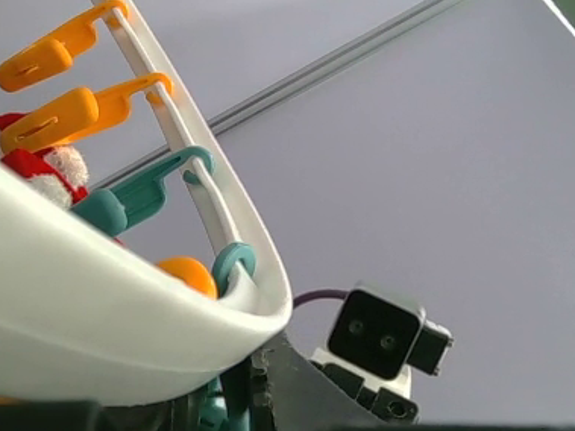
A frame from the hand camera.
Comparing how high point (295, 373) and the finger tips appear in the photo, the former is lower.
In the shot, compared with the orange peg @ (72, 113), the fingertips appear lower.
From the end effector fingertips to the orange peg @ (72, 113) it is 8 cm.
